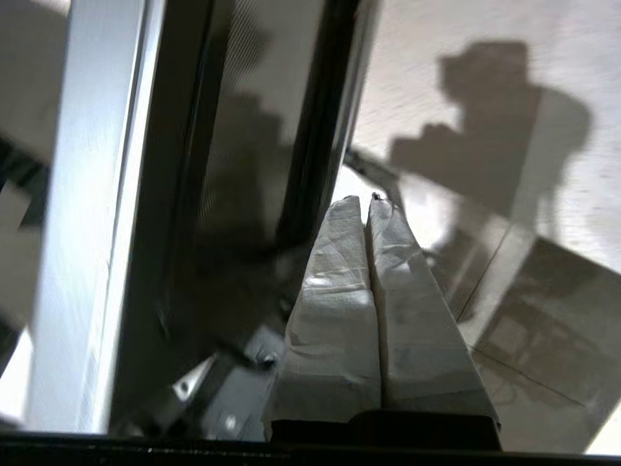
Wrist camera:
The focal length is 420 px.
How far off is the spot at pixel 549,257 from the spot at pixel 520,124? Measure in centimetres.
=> About 11.2 cm
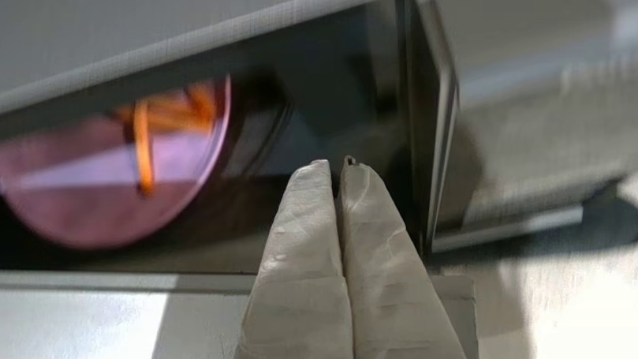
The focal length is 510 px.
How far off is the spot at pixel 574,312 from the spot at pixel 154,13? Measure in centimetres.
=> About 32.8 cm
